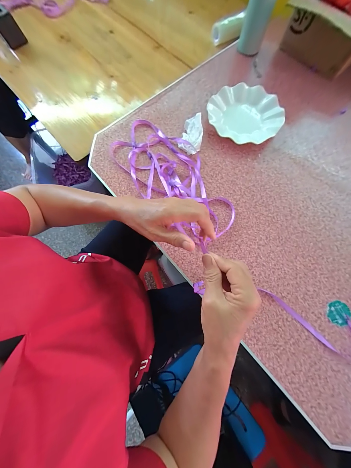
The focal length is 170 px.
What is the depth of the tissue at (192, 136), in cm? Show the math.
Endpoints: (200, 112), (188, 155)
Actual size ≈ 11.2 cm
Size in the image = √((200 − 188)² + (155 − 112)²) = 45 px
Distance from the camera = focal length × actual size ÷ size in the image = 170 × 11.2 ÷ 45 = 42.3 cm
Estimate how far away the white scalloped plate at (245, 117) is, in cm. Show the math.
Endpoints: (207, 113), (285, 113)
Actual size ≈ 20.0 cm
Size in the image = 285 − 207 = 78 px
Distance from the camera = focal length × actual size ÷ size in the image = 170 × 20.0 ÷ 78 = 43.6 cm
